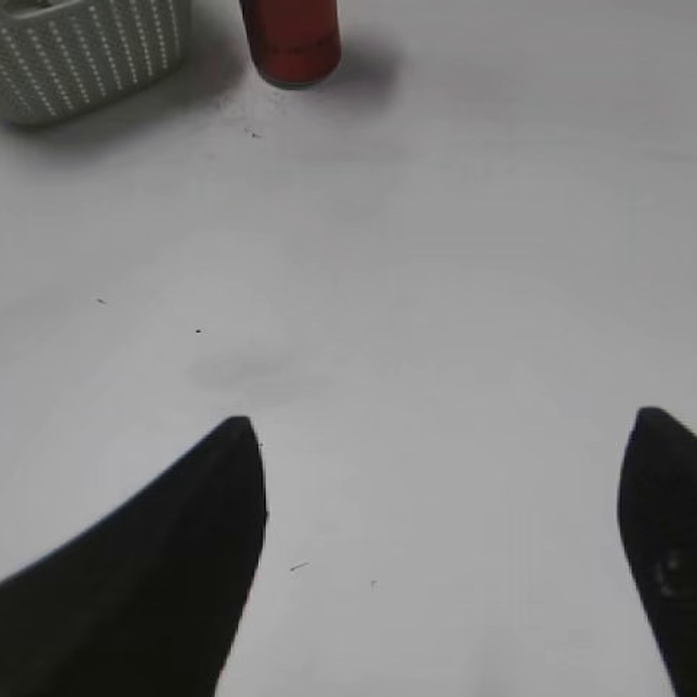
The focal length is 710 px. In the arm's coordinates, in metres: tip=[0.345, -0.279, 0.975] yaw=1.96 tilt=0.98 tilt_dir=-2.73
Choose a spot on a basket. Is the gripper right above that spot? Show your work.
Basket: at (89, 60)
Going straight down, the gripper lands at: (456, 638)
Error right in the picture ≈ -0.190 m
Error up in the picture ≈ 0.283 m
Picture right, in the arm's axes = (cos(yaw), sin(yaw)) = (cos(1.96), sin(1.96)) = (-0.379, 0.925)
Picture up, in the arm's axes = (-sin(yaw), cos(yaw)) = (-0.925, -0.379)
Move = error right * picture right + error up * picture up = -0.190 * (-0.379, 0.925) + 0.283 * (-0.925, -0.379) = (-0.190, -0.283) m
Target = tip + move = (0.345, -0.279) + (-0.190, -0.283) = (0.155, -0.562) m
Distance to move = sqrt((-0.190)^2 + (-0.283)^2) = 0.341 m
Lined up (within 0.02 m)? 0.341 >= 0.02, so no
